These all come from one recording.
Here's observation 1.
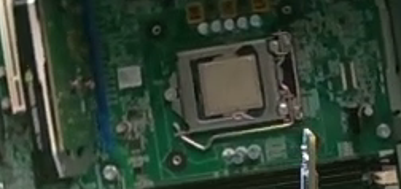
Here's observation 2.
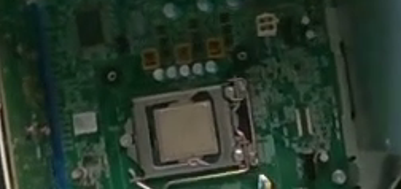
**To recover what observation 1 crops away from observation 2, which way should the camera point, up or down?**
up

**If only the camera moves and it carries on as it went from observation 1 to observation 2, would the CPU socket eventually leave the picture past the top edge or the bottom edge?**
the bottom edge

